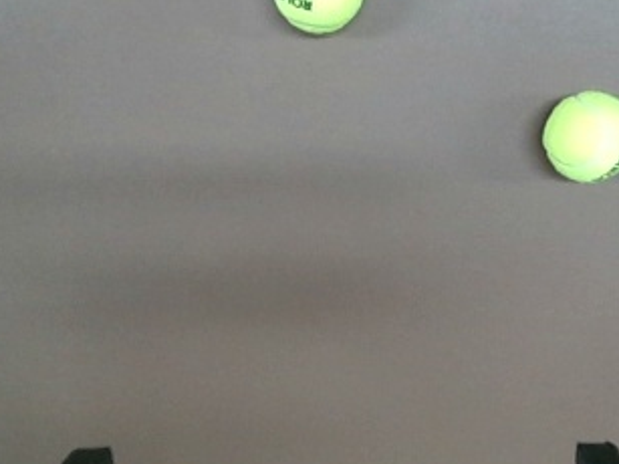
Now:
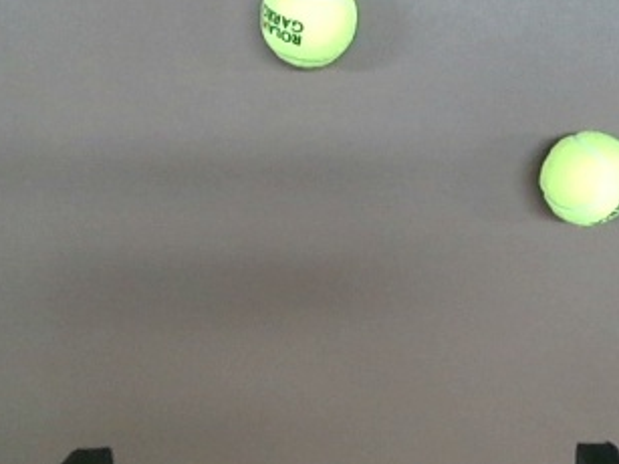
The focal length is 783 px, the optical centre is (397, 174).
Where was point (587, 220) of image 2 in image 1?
[589, 177]
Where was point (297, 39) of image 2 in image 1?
[307, 5]
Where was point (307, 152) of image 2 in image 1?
[319, 116]
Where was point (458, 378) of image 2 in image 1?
[467, 333]
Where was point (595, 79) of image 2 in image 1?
[596, 42]
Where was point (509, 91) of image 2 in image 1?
[512, 55]
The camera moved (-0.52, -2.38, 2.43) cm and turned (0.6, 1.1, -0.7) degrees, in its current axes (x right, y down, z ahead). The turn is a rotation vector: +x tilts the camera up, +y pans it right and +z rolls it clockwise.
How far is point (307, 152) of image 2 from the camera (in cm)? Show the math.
In image 1: (319, 116)
Lens distortion: small
Without the rotation = (319, 116) rotated by (-0.6, -1.1, 0.7) degrees = (305, 123)
Parallax in y = 123 - 152 = -29 px
Pixels from centre = 123 - 174 = -51 px
Depth = (focal length × move down - pixels from centre × move ahead) / parallax = (783 × (-2.38) - (-51) × 2.43) / (-29) = (-1863.54 - (-123.93)) / (-29) = -1739.61 / (-29) = 60.0 cm
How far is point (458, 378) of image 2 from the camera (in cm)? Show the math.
In image 1: (467, 333)
Lens distortion: small
Without the rotation = (467, 333) rotated by (-0.6, -1.1, 0.7) degrees = (450, 342)
Parallax in y = 342 - 378 = -36 px
Pixels from centre = 342 - 174 = 168 px
Depth = (focal length × move down - pixels from centre × move ahead) / parallax = (783 × (-2.38) - 168 × 2.43) / (-36) = (-1863.54 - 408.24) / (-36) = -2271.78 / (-36) = 63.1 cm
